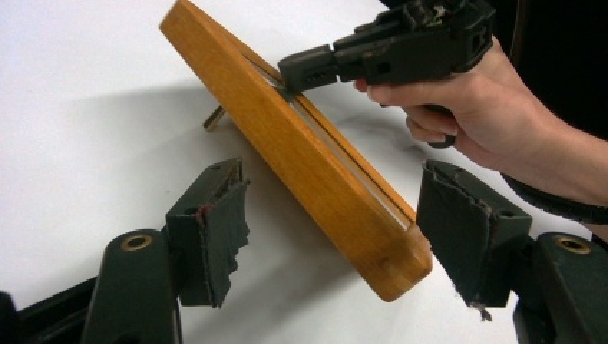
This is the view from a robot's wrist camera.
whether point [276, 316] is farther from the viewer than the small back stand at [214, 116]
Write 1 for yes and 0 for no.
0
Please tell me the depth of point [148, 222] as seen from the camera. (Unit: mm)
164 millimetres.
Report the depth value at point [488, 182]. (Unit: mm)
304 millimetres.
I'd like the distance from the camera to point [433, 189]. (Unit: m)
0.093 metres.
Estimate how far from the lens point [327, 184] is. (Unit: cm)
12.0 centimetres.
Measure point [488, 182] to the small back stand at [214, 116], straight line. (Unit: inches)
10.4 inches.
